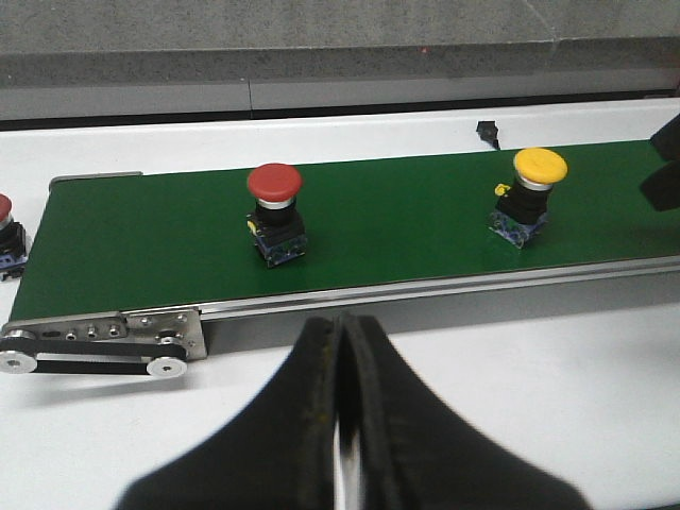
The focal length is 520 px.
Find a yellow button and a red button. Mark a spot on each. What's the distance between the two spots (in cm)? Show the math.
Yellow button: at (539, 165), depth ~ 38.2 cm
Red button: at (272, 181), depth ~ 36.4 cm
Difference in the image plane ~ 19.3 cm
Depth difference = 38.2 - 36.4 = 1.8 cm
Straight-line distance = sqrt(difference in the image plane**2 + depth difference**2) = sqrt(19.3**2 + 1.8**2) = 19.4 cm
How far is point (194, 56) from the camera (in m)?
0.580
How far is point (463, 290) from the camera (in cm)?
41.2
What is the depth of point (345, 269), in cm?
40.3
